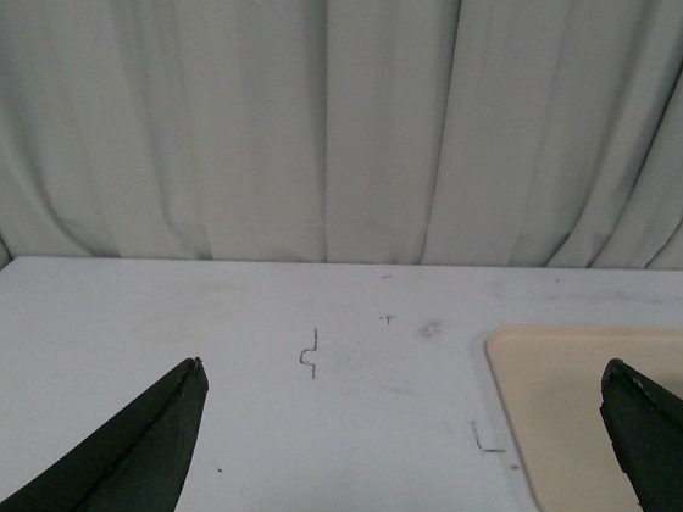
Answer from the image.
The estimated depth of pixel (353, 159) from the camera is 0.516 meters.
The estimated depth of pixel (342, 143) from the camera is 0.505 meters.
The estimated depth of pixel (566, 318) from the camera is 0.531 meters.
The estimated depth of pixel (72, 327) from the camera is 0.512 meters.
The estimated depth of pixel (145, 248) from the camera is 0.610 meters.
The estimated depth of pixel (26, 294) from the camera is 0.562 meters.
